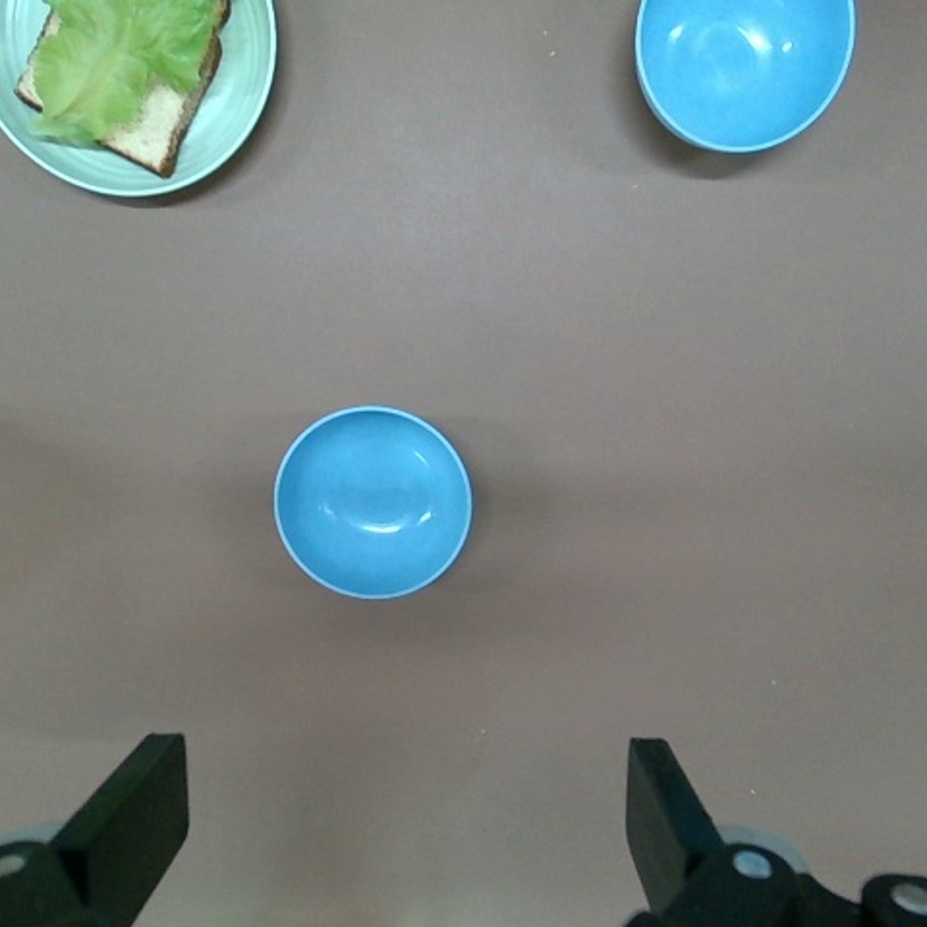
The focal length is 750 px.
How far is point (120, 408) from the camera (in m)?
0.543
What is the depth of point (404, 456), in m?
0.542
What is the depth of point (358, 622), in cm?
58.1
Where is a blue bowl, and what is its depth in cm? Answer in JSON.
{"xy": [371, 487], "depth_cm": 54.8}
